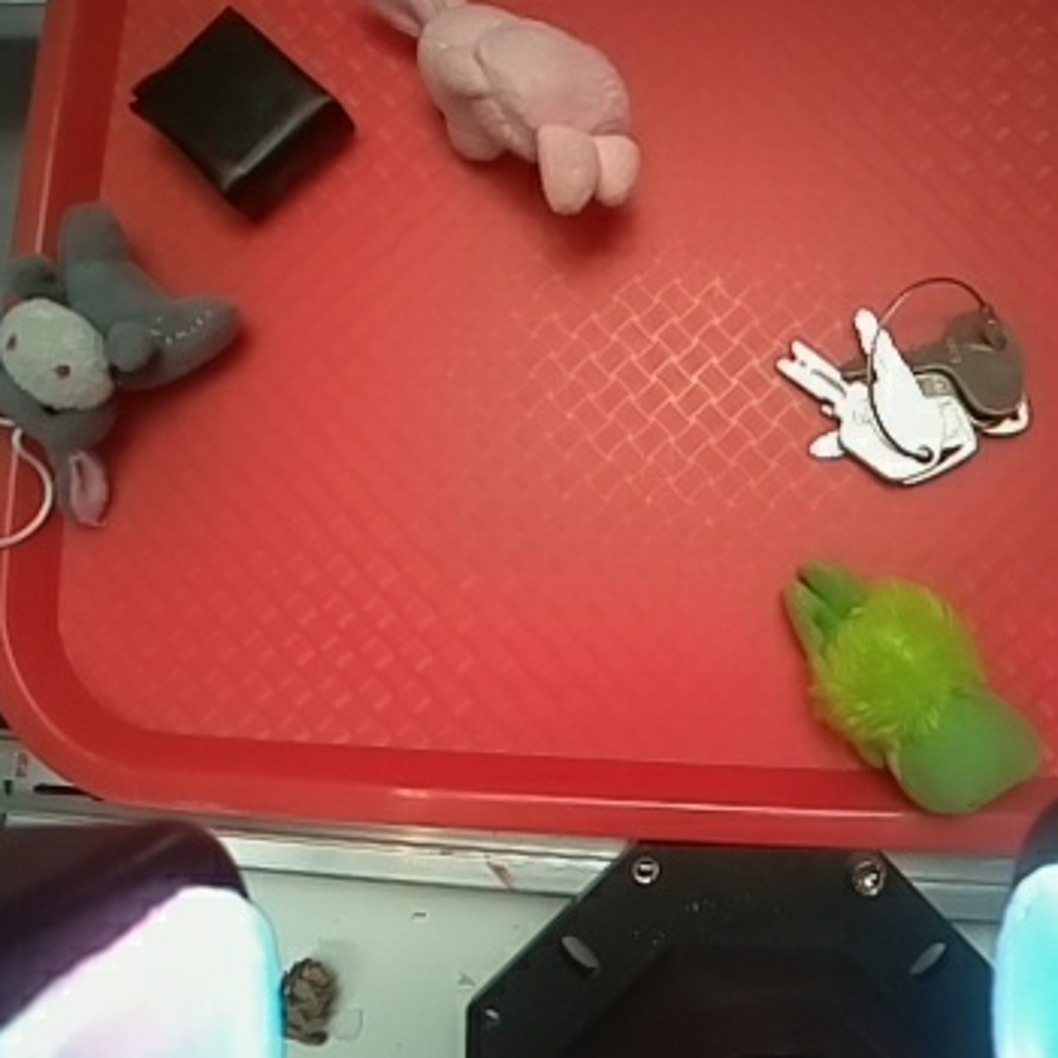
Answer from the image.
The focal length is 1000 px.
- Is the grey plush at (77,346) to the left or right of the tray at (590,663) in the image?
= left
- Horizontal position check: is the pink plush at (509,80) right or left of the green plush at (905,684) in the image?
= left
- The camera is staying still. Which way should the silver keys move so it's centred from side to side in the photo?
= left
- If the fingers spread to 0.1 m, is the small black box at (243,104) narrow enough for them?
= yes
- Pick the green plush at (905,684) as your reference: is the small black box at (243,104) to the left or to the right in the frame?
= left
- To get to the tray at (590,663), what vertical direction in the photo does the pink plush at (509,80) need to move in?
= down
